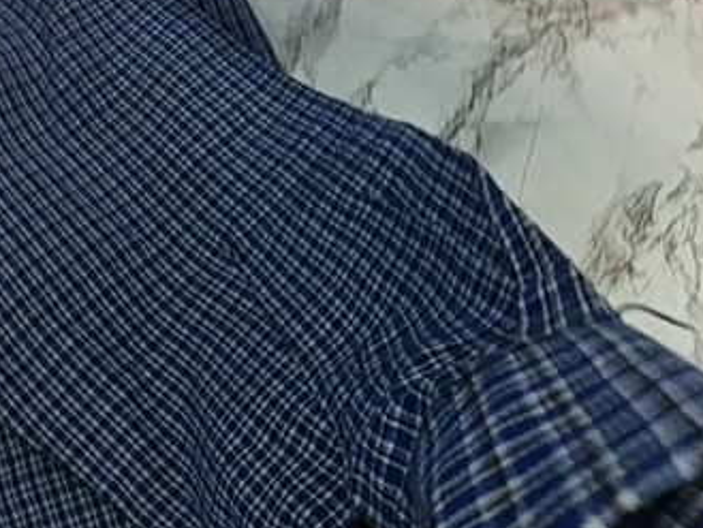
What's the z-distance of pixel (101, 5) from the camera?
315 mm.
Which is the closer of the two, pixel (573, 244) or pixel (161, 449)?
Pixel (161, 449).
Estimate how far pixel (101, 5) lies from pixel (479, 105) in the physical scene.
206 mm.
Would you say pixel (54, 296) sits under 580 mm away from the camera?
Yes.
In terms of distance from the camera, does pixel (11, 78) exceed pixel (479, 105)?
No.
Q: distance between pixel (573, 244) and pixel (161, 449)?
234 mm.
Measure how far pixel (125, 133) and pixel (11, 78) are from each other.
65 mm.
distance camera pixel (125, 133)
299 mm.
